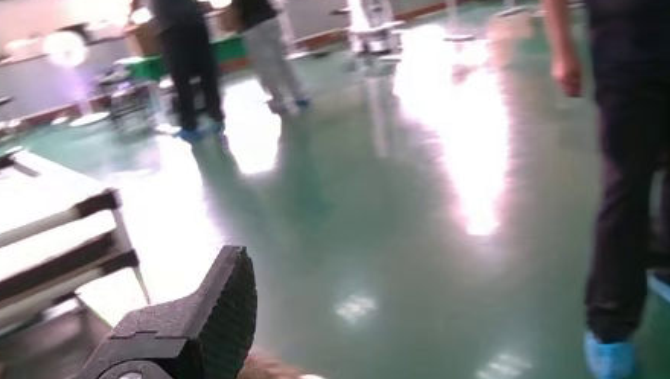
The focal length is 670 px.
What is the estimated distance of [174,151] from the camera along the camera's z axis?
196.51 inches

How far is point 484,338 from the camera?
2019mm

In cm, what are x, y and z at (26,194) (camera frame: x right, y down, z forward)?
(-61.5, 1.2, 142.9)

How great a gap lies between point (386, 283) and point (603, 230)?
3.288ft

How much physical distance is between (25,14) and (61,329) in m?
4.868

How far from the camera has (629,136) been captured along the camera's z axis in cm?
154.5

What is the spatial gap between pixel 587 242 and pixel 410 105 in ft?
8.716

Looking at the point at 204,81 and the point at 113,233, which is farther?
the point at 204,81

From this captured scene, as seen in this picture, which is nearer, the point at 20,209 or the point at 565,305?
the point at 20,209

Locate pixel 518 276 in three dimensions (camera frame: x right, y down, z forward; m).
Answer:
(0.662, 0.312, 2.319)

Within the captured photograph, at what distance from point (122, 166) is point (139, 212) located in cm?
107.9

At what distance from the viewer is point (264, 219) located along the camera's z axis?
336.7cm

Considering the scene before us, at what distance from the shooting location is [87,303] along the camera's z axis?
1.863 metres

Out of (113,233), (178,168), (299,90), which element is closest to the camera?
(113,233)

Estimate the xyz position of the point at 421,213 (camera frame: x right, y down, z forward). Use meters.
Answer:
(0.402, 0.114, 3.045)

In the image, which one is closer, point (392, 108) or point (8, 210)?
point (8, 210)

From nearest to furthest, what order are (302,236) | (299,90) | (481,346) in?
1. (481,346)
2. (302,236)
3. (299,90)

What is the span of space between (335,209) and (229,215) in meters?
0.580

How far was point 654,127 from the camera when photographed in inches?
60.29

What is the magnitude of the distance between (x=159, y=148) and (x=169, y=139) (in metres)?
0.221

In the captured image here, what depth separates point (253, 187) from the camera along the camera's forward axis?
387.7 centimetres

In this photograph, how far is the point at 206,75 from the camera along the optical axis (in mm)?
5035

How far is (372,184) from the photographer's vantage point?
3.530 meters
